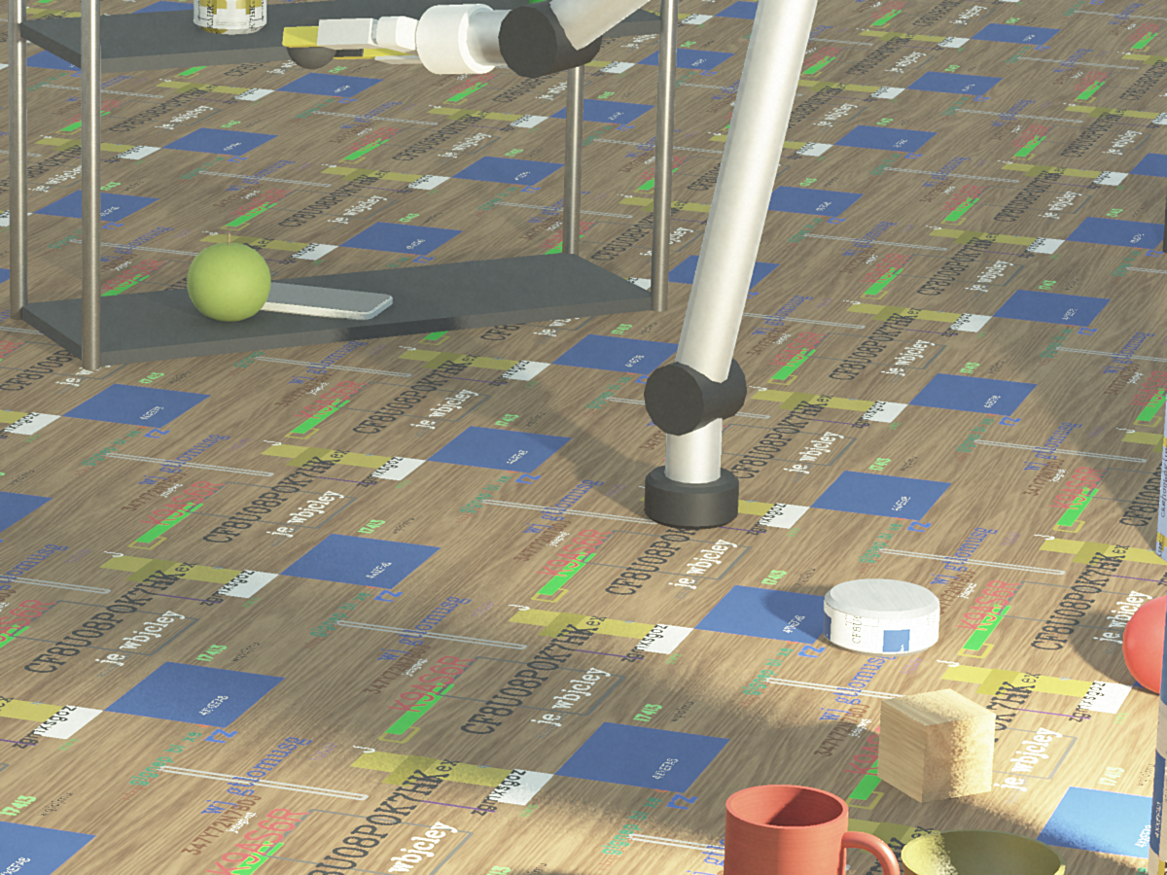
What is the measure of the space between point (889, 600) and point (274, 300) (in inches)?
39.79

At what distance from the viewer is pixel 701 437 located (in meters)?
3.546

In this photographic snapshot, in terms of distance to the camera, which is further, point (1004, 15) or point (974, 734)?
point (1004, 15)

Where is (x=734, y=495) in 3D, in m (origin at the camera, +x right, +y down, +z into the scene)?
(0.121, 0.046, 3.564)

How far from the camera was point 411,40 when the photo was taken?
359.6 centimetres

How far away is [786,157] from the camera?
4.863 metres

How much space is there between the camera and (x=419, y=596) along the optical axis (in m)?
3.372

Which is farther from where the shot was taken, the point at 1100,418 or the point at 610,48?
the point at 610,48

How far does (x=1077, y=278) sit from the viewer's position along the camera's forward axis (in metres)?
4.379

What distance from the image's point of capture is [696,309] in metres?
3.513

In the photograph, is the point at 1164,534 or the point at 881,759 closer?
the point at 881,759

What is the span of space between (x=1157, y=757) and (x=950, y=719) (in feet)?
0.860

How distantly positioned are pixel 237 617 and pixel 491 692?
24.3 centimetres

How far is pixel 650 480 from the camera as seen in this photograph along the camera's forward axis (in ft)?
11.700

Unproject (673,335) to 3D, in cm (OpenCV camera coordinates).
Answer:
(8.3, -9.4, 412.5)

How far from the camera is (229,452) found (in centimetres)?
372.2

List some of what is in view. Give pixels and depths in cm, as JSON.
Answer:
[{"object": "can", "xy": [881, 617], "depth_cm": 325.7}]

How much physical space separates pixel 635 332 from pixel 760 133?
707 millimetres
